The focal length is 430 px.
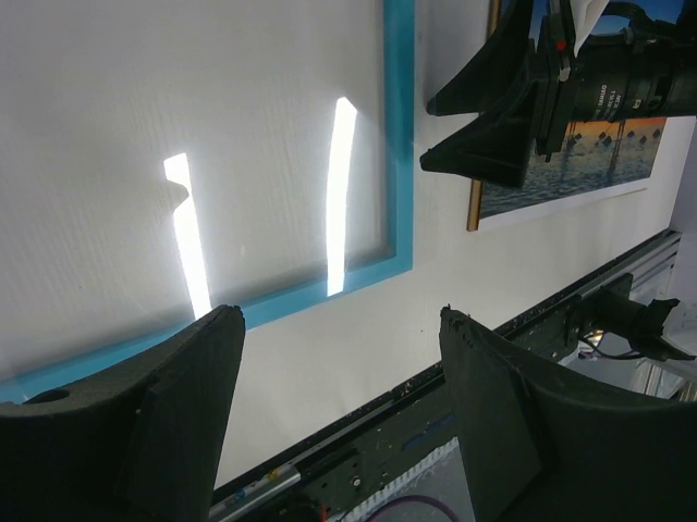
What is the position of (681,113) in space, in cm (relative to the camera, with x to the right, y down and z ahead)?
(22.3, -10.1, 28.5)

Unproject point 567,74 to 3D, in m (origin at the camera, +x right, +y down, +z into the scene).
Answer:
(0.131, -0.113, 0.254)

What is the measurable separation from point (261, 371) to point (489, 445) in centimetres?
29.5

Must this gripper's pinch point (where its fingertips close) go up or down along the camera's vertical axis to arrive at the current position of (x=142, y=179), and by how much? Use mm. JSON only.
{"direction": "up", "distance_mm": 71}

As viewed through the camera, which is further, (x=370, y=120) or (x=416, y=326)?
(x=416, y=326)

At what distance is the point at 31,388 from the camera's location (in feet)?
0.85

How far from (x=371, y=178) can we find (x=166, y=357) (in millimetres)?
296

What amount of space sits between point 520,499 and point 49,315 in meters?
0.28

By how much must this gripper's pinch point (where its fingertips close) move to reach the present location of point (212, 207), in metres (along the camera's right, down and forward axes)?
(-0.092, -0.058, 0.149)

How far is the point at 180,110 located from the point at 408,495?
534mm

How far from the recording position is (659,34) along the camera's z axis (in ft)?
0.87

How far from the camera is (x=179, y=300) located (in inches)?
12.01

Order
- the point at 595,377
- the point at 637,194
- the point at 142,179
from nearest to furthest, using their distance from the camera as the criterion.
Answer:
the point at 142,179 → the point at 637,194 → the point at 595,377

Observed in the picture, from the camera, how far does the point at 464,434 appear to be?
119mm

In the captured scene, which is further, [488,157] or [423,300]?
[423,300]

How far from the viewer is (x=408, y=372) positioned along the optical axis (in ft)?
1.60

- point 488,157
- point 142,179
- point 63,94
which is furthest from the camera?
point 488,157

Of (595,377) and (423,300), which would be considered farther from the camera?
(595,377)

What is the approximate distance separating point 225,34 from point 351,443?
0.40 m

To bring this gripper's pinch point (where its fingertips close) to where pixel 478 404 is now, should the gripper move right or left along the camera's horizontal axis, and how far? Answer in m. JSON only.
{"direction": "right", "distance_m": 0.036}

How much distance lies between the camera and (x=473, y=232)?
0.47 m

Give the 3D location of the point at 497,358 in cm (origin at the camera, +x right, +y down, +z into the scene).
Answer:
(3.3, 2.1, 9.5)

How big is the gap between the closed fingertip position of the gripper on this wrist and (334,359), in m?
0.28

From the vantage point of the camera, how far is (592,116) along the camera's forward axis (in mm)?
293

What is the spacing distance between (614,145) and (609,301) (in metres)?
0.27

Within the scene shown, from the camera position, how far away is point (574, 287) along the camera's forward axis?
67.0 cm

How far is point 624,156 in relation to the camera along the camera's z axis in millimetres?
602
